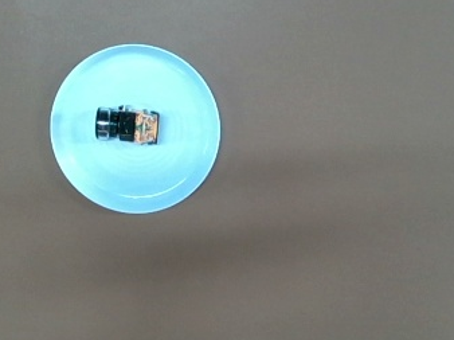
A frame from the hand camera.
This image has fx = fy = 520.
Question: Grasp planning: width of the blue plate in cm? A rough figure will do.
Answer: 18

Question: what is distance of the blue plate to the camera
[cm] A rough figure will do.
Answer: 59

